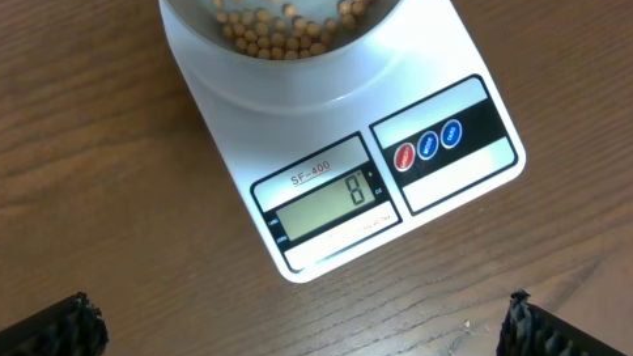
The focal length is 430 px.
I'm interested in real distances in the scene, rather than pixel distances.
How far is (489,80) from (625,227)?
0.386 ft

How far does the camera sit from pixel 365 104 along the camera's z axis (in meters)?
0.233

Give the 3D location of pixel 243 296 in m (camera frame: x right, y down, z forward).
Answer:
(-0.042, 0.069, 0.246)

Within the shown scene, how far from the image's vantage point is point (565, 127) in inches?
9.96

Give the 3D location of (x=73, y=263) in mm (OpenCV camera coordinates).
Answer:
(-144, 51, 247)

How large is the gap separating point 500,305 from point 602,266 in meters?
0.063

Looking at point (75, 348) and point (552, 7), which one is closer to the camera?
point (75, 348)

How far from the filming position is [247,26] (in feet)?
0.703

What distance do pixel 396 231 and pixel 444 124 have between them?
6.3 cm

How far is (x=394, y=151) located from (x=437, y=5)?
8.4 centimetres

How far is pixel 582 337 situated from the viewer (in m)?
0.078

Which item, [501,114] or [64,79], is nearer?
[501,114]

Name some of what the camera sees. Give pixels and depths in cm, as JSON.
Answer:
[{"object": "white scale", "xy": [314, 111], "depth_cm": 23.1}, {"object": "table", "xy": [13, 138], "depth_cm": 25.3}, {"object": "display", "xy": [327, 203], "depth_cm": 23.2}]

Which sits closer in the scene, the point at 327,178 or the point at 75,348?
the point at 75,348

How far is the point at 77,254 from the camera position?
0.247 meters

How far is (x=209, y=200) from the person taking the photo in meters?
0.250

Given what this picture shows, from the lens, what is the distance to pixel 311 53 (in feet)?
0.685

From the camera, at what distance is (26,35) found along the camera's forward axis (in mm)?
259
